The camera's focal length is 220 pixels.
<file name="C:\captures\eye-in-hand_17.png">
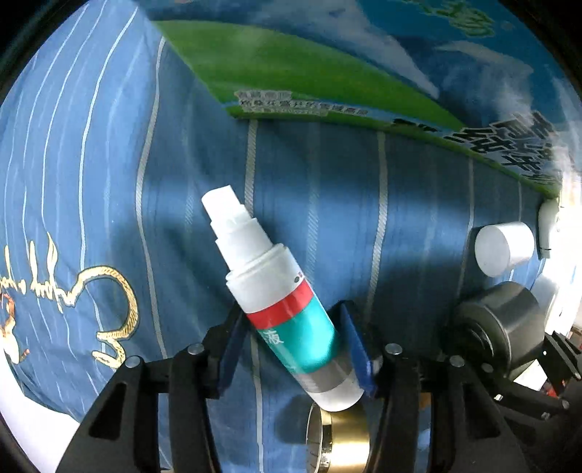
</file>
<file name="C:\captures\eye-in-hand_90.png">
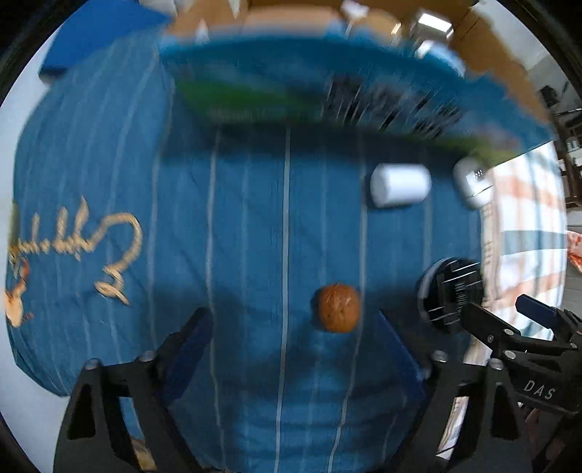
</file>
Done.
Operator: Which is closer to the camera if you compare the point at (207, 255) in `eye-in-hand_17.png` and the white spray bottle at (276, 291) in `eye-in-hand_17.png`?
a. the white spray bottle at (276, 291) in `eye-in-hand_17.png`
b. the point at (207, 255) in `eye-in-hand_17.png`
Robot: a
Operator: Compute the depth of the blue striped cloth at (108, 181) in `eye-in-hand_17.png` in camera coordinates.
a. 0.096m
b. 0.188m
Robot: a
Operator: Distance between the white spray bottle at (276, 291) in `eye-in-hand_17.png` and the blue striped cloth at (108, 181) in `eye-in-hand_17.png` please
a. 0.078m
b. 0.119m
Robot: b
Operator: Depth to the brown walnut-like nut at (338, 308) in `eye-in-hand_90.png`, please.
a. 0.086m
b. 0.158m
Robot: b
